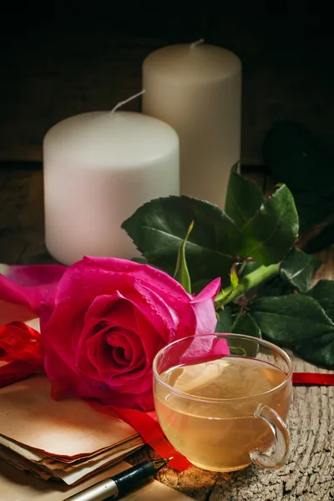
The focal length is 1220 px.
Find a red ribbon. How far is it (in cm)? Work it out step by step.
Pixel: (146, 432)
Opposite edges: (88, 400), (190, 465)
Size in pixels = √((190 − 88)² + (465 − 400)²) = 121 px
Physical size ≈ 6.9 cm
Depth = focal length × physical size / size in pixels = 1220 × 6.9 / 121 = 69.6 cm
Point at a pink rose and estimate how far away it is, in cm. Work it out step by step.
Pixel: (116, 327)
Opposite edges: (44, 364), (218, 279)
Size in pixels = √((218 − 44)² + (364 − 279)²) = 194 px
Physical size ≈ 11.2 cm
Depth = focal length × physical size / size in pixels = 1220 × 11.2 / 194 = 70.4 cm
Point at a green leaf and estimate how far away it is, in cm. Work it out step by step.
Pixel: (172, 230)
Opposite edges: (129, 217), (236, 254)
Size in pixels = √((236 − 129)² + (254 − 217)²) = 113 px
Physical size ≈ 7.6 cm
Depth = focal length × physical size / size in pixels = 1220 × 7.6 / 113 = 82.1 cm
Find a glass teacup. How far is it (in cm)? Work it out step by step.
Pixel: (225, 401)
Opposite edges: (164, 347), (286, 457)
Size in pixels = √((286 − 164)² + (457 − 347)²) = 164 px
Physical size ≈ 8.9 cm
Depth = focal length × physical size / size in pixels = 1220 × 8.9 / 164 = 66.2 cm
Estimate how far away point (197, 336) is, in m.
0.69
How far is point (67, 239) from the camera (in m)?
0.94
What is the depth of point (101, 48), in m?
1.17
